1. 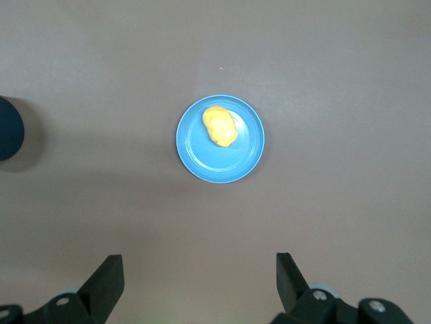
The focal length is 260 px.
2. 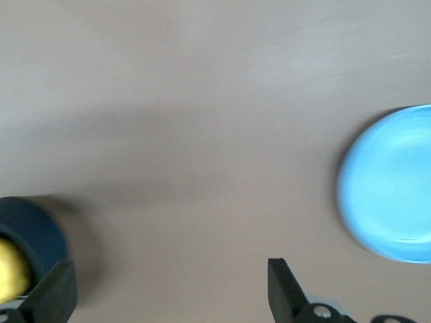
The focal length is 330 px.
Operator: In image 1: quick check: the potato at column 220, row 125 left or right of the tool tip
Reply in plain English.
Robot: The lateral correction needed for the potato at column 220, row 125 is to the right.
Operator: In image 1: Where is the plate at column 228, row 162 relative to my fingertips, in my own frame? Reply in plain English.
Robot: Relative to the gripper's fingertips, the plate at column 228, row 162 is positioned 1.6 in right, 0.3 in up and 17.6 in forward.
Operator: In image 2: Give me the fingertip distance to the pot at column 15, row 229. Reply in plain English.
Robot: From the end effector fingertips to the pot at column 15, row 229 it is 10.9 in.
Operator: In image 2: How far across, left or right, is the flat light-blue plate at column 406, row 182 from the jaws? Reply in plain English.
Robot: The sideways correction needed to align the end effector with the flat light-blue plate at column 406, row 182 is 11.0 in right.
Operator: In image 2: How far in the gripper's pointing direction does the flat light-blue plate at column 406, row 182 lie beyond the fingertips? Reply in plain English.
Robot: In the gripper's forward direction, the gap from the tips to the flat light-blue plate at column 406, row 182 measures 9.3 in.
